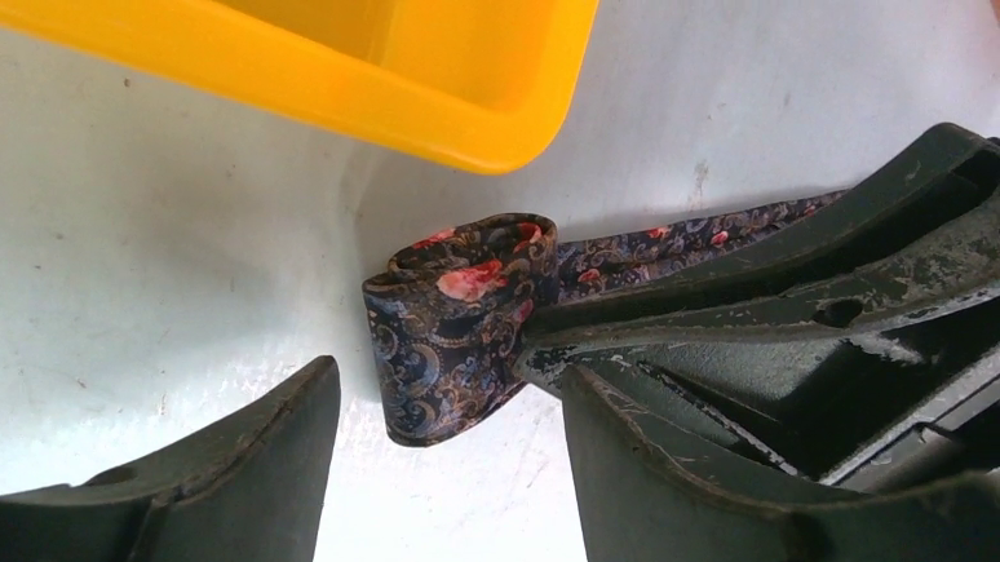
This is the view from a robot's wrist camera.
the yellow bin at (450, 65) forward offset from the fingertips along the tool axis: 1.7 in
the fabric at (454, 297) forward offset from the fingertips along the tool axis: 0.6 in
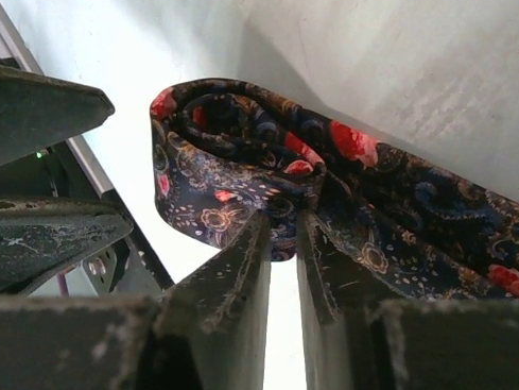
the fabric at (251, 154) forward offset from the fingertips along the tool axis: 0.6 in
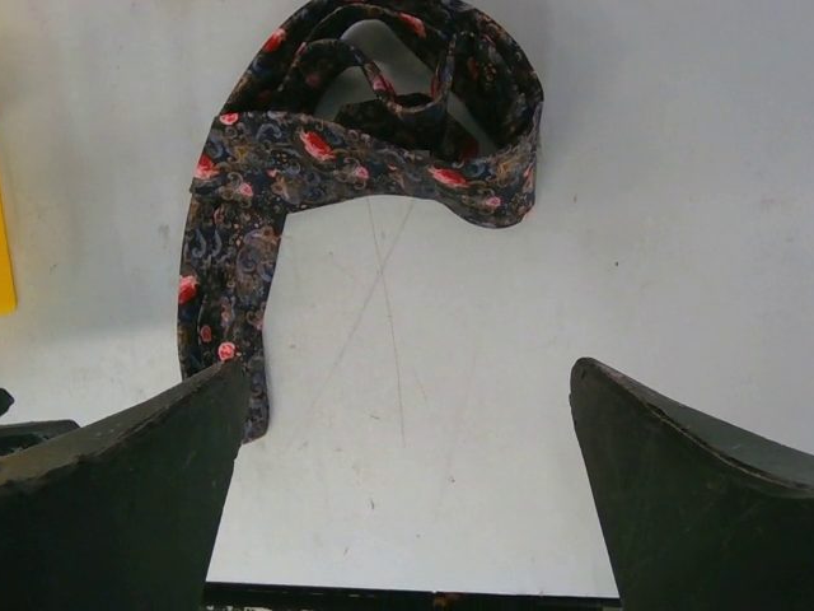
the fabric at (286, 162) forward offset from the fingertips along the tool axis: 7.8 in
